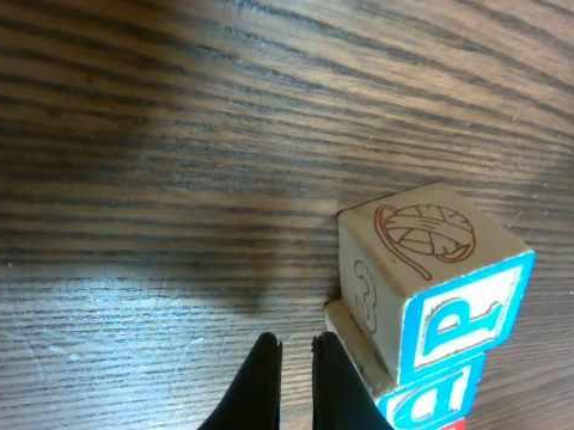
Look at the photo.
The z-distance from the camera to the point at column 63, row 94 is 2.5in.
Between the point at column 336, row 178 and the point at column 566, row 140, the distance is 2.7in.
The distance of the point at column 361, row 275 from the point at column 63, row 94 is about 2.6in.
Out of the point at column 19, row 145 and the point at column 102, row 384, the one further from the camera is the point at column 102, row 384.
Along the camera's viewing axis, the point at column 361, row 275 is 3.4in out.
Measured point to point, the point at column 459, row 258 and the point at column 19, row 145 are 3.2in apart.
The range from the camera to the point at column 336, row 178 is 3.5in.
Looking at the point at column 459, row 258 and the point at column 566, row 140, the one further back is the point at column 566, row 140.
